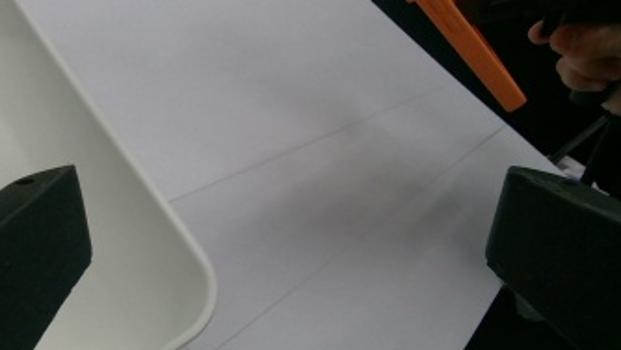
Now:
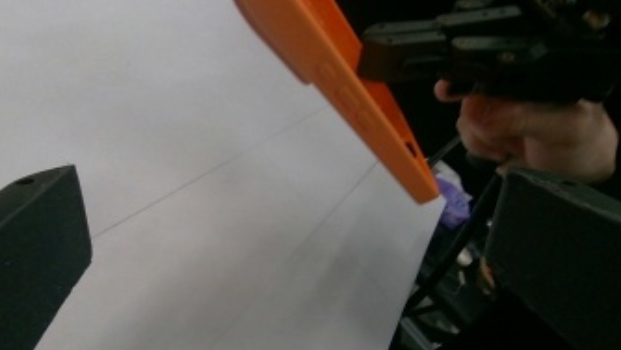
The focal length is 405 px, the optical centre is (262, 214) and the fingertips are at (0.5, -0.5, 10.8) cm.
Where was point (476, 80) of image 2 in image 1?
[563, 11]
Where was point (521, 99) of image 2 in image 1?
[607, 22]
